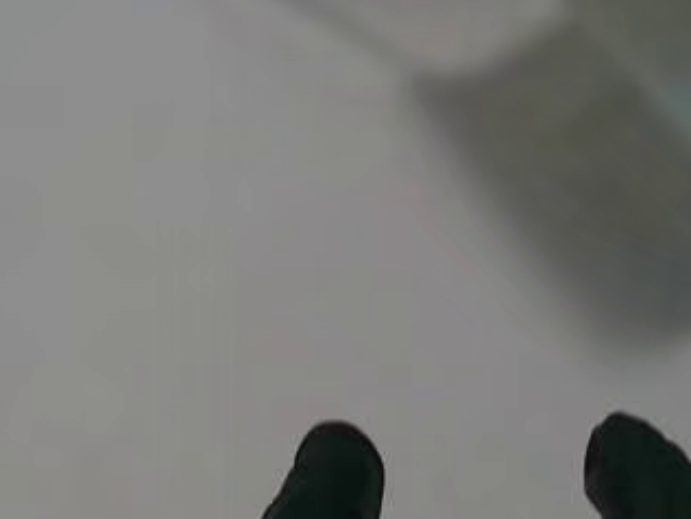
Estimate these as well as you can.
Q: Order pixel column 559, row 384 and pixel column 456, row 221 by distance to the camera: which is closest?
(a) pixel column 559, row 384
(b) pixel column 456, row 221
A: (a) pixel column 559, row 384
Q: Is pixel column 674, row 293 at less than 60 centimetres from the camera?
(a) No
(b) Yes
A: (b) Yes
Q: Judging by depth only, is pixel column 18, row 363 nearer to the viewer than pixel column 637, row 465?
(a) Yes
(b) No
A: (b) No
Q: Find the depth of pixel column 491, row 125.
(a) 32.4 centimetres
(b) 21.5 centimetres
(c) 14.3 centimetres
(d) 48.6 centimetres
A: (a) 32.4 centimetres
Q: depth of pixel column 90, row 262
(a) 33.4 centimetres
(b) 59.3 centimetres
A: (a) 33.4 centimetres
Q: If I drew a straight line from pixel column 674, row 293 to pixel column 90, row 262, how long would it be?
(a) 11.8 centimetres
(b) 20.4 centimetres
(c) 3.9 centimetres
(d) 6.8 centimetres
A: (b) 20.4 centimetres
